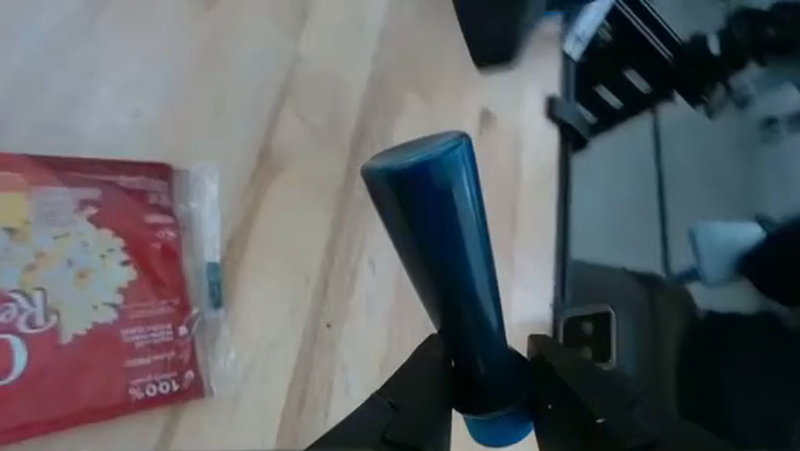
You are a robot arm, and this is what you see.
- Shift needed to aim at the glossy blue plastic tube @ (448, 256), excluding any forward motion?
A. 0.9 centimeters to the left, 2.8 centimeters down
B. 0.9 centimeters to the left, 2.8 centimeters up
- B
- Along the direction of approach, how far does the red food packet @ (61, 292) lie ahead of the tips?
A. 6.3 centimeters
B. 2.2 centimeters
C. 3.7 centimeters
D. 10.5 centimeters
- A
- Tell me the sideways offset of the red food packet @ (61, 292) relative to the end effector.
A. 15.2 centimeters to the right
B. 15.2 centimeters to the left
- B
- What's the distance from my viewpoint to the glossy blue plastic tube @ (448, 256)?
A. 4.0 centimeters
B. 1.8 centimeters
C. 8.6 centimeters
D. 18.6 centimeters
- C
